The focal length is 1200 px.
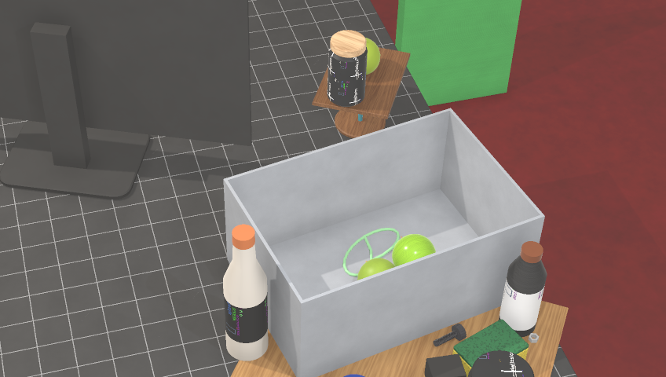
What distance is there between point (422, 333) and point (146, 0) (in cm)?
63.0

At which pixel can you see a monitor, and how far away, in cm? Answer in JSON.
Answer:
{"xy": [118, 86], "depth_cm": 186.6}

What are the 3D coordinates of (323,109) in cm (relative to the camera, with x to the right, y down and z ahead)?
(-1.6, -13.9, 210.6)

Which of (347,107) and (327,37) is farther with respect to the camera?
(327,37)

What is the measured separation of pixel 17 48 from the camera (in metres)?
1.842

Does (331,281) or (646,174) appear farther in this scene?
(646,174)

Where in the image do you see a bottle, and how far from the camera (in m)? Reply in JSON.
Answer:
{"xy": [524, 290], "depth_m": 1.673}

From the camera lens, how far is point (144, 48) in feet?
5.929

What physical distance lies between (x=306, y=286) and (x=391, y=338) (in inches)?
6.63

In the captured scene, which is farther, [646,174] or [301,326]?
[646,174]

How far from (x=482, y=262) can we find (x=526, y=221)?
84mm

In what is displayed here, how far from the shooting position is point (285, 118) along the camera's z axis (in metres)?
2.085

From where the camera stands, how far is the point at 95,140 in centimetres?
201.6

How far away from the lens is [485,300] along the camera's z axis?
69.12 inches

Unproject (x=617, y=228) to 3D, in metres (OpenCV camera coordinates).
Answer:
(0.763, 0.108, 3.207)

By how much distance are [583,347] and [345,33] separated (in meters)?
1.329

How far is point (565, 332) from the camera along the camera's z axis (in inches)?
115.86

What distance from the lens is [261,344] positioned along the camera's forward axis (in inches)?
66.45

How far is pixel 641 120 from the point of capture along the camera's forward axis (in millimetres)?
3536
